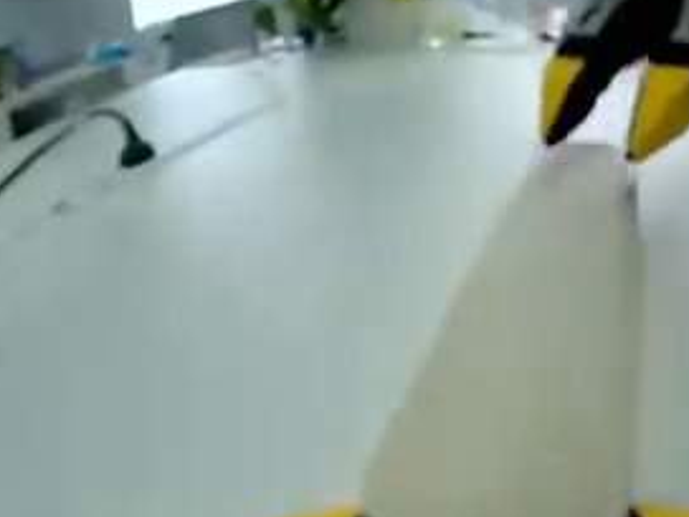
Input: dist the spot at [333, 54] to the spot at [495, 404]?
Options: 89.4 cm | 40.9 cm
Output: 89.4 cm
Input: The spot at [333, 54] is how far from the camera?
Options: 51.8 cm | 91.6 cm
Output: 91.6 cm
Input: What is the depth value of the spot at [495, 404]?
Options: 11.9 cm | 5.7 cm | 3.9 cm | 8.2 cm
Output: 11.9 cm
